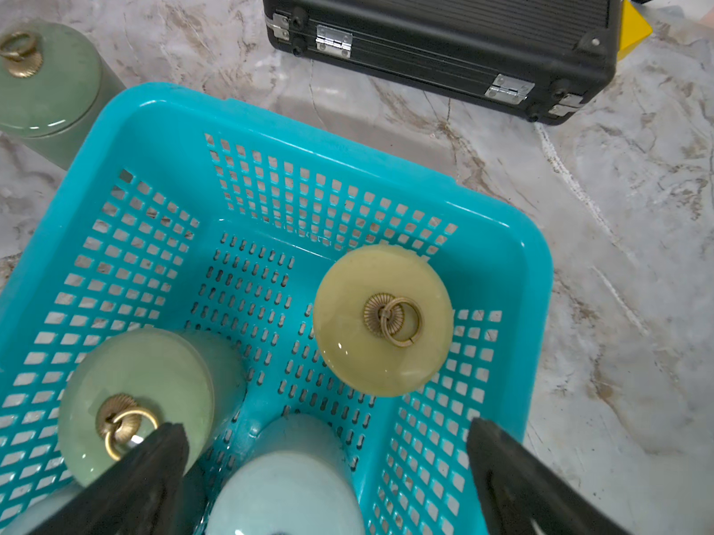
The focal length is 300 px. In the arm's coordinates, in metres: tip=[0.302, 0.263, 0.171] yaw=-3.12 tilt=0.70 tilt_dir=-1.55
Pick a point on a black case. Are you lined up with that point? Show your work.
Black case: pixel (473, 51)
Where the gripper would land if it went straight down: (331, 380)
Offset right in the picture ≈ 0.116 m
Offset up in the picture ≈ 0.246 m
Picture right, in the arm's axes = (cos(yaw), sin(yaw)) = (cos(-3.12), sin(-3.12)) = (-1.000, -0.022)
Picture up, in the arm's axes = (-sin(yaw), cos(yaw)) = (0.022, -1.000)
Move = offset right * picture right + offset up * picture up = 0.116 * (-1.000, -0.022) + 0.246 * (0.022, -1.000) = (-0.111, -0.249) m
Target = tip + move = (0.302, 0.263) + (-0.111, -0.249) = (0.191, 0.014) m
Distance to move = sqrt((-0.111)^2 + (-0.249)^2) = 0.273 m
Lined up (within 0.02 m)? 0.273 >= 0.02, so no
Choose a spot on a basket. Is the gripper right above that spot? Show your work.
Basket: pixel (211, 205)
Where the gripper would land if it went straight down: (331, 380)
Offset right in the picture ≈ -0.098 m
Offset up in the picture ≈ 0.129 m
Picture right, in the arm's axes = (cos(yaw), sin(yaw)) = (cos(-3.12), sin(-3.12)) = (-1.000, -0.022)
Picture up, in the arm's axes = (-sin(yaw), cos(yaw)) = (0.022, -1.000)
Move = offset right * picture right + offset up * picture up = -0.098 * (-1.000, -0.022) + 0.129 * (0.022, -1.000) = (0.101, -0.127) m
Target = tip + move = (0.302, 0.263) + (0.101, -0.127) = (0.403, 0.136) m
Distance to move = sqrt(0.101^2 + (-0.127)^2) = 0.162 m
Lined up (within 0.02 m)? 0.162 >= 0.02, so no
